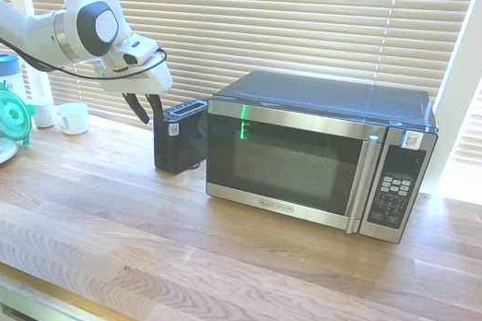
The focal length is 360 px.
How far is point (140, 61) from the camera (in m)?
0.71
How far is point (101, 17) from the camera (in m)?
0.63
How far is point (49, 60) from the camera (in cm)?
65.8
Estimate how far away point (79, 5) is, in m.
0.61
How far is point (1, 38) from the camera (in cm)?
60.4
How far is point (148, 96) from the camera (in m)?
0.81
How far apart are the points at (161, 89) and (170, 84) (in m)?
0.02
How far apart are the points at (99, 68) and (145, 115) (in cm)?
14.9
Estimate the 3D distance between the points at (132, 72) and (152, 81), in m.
0.05
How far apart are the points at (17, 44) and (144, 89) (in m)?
0.26
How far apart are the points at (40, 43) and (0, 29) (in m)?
0.07
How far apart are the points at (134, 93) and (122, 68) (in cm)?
9.4
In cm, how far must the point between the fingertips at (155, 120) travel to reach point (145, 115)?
2.8
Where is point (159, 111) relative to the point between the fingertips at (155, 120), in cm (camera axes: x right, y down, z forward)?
1.7, -1.3, -4.5
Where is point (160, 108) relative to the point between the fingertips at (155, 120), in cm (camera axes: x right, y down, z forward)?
1.9, -2.0, -4.5
